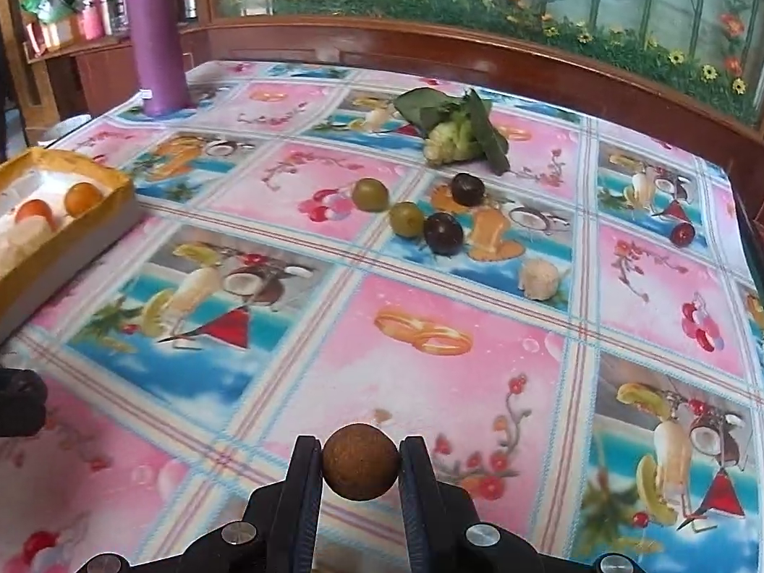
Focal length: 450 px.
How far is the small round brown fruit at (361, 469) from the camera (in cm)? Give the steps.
Physical span ≈ 2.0 cm
Endpoints: (361, 423), (361, 501)
Span in the image = 501 − 423 = 78 px
Distance = focal length × physical span ÷ span in the image = 450 × 2.0 ÷ 78 = 11.5 cm
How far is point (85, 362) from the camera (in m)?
0.220
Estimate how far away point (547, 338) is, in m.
0.234
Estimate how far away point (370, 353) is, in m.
0.227
